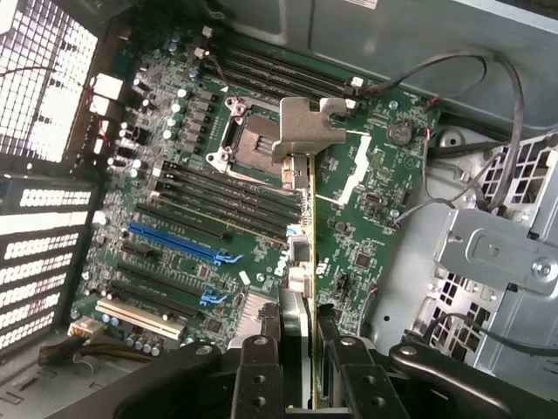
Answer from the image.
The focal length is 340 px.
<question>Check which of the surface at (206, 284) and the surface at (452, 63) is farther from the camera.</question>
<answer>the surface at (206, 284)</answer>
<question>distance camera the surface at (434, 314)</question>
<answer>32.8 centimeters</answer>
<question>Find the distance between the surface at (179, 58) and the camera.</question>
<answer>32.8 centimeters</answer>
<question>distance from camera to the surface at (61, 333)?</question>
<answer>33.4 centimeters</answer>
<question>Depth reading at the surface at (62, 209)?</question>
<answer>29.4 centimeters</answer>
<question>the depth at the surface at (256, 127)?</question>
<answer>32.4 centimeters</answer>
